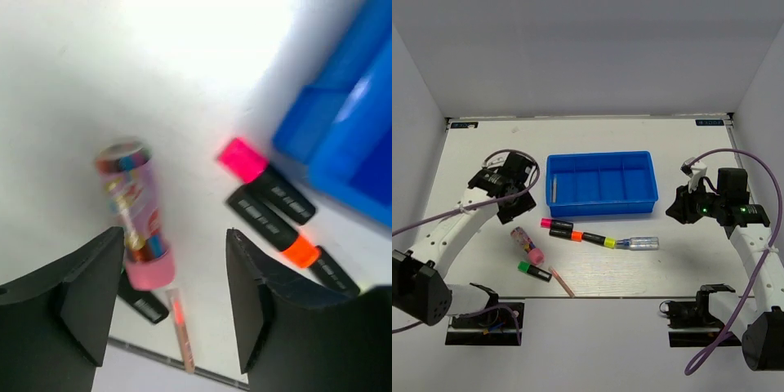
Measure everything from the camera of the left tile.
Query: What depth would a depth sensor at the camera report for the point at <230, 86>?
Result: approx. 252 millimeters
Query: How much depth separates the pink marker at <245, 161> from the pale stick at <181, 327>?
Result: approx. 78 millimeters
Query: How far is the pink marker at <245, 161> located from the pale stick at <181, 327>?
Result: approx. 193 millimeters
